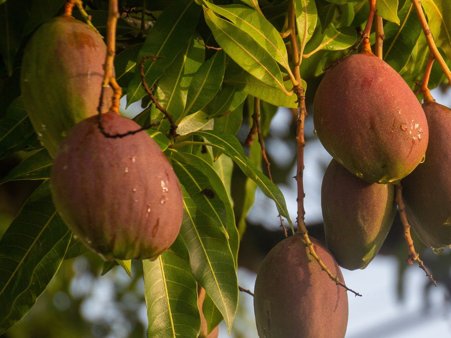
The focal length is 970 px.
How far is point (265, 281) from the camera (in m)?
0.774
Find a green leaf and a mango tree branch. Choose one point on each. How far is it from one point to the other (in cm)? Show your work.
Green leaf: pixel (208, 240), depth ≈ 79.0 cm
Mango tree branch: pixel (407, 234), depth ≈ 78.4 cm
Difference across the image ≈ 16.1 cm
Depth difference = 79.0 − 78.4 = 0.6 cm
Distance = √(difference across the image² + depth difference²) = √(16.1² + 0.6²) = 16.1 cm
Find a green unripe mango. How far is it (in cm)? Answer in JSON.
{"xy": [299, 312], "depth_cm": 75.4}
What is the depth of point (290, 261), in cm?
77.2
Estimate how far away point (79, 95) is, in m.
0.647
